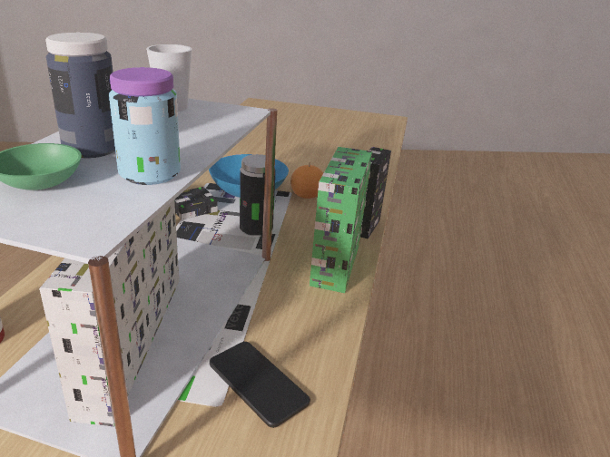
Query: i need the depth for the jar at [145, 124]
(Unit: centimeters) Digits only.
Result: 51.2
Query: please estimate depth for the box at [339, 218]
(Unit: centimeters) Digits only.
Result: 81.7
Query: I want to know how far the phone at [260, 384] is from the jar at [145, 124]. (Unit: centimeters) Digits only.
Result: 36.6
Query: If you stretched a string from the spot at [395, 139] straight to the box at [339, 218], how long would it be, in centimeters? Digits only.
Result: 83.5
